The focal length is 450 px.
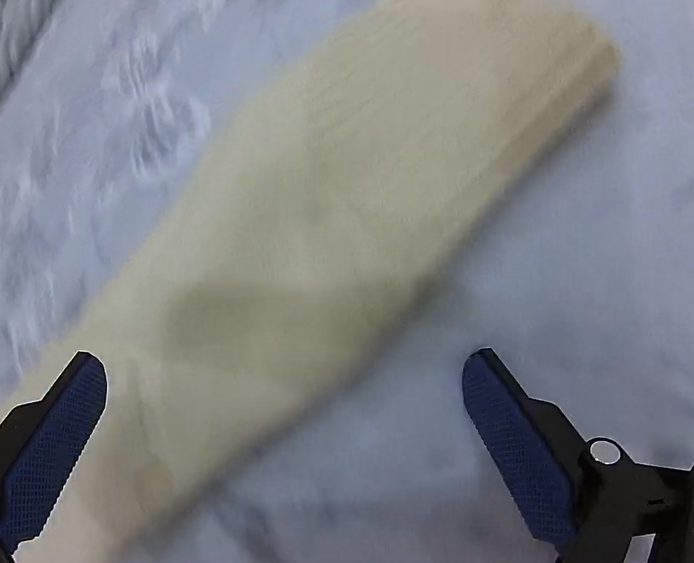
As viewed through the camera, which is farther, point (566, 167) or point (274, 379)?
point (274, 379)

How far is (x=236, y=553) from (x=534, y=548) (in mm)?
99

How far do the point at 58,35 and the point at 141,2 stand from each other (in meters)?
0.25

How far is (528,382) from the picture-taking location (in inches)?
4.32

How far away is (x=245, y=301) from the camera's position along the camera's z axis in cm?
16.1

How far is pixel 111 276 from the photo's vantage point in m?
0.21

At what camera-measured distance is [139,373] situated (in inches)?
7.20

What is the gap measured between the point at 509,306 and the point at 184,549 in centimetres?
14.8

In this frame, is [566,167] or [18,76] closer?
[566,167]

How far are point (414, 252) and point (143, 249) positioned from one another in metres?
0.14

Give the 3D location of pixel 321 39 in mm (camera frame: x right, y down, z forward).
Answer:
(-8, -100, 170)

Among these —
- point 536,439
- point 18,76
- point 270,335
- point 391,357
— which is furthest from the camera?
point 18,76

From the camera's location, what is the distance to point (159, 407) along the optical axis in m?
0.17

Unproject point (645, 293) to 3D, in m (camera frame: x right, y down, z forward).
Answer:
(0.078, 0.005, 0.099)

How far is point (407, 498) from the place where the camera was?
0.12 metres

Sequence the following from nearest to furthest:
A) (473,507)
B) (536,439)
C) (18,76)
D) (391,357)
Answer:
(536,439), (473,507), (391,357), (18,76)

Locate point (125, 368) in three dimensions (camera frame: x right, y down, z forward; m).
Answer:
(-0.100, 0.042, 0.188)

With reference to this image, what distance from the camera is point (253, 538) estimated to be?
0.14m

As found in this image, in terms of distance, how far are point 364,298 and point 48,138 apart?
352 mm

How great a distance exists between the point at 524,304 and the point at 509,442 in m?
0.04

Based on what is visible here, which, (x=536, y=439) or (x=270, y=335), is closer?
(x=536, y=439)

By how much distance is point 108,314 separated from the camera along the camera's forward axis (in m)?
0.20

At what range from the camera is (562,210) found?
114 millimetres
